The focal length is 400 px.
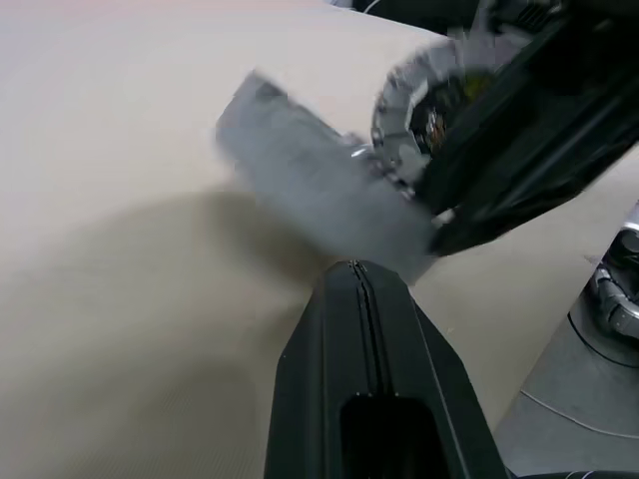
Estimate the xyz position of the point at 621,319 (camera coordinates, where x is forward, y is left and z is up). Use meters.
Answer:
(0.952, -0.756, -0.193)

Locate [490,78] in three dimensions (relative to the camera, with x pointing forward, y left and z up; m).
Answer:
(0.123, -0.055, 0.053)

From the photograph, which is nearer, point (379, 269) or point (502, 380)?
point (379, 269)

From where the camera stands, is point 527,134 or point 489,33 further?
point 489,33

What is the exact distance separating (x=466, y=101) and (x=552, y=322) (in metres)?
0.098

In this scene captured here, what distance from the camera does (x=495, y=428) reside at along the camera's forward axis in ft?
0.392

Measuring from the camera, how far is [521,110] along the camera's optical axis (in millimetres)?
105

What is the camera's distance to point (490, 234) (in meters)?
0.112

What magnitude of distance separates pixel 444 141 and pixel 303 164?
46 millimetres

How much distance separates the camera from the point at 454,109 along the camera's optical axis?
0.132 metres

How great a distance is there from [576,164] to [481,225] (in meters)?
0.028

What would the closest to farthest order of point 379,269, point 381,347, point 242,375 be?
point 381,347
point 379,269
point 242,375

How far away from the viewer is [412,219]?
0.122m

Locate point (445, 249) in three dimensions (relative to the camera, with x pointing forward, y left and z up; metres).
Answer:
(0.118, -0.039, -0.002)

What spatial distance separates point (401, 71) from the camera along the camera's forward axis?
141 millimetres

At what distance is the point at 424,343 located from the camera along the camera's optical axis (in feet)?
0.209

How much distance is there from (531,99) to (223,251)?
0.118 metres

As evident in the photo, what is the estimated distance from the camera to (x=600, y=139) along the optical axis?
9.5 centimetres

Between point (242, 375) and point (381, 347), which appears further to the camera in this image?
point (242, 375)

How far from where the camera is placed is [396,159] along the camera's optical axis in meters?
0.129

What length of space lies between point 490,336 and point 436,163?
0.073m

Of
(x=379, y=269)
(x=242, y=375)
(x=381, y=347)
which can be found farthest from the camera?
(x=242, y=375)

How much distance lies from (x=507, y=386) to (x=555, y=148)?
0.080 metres
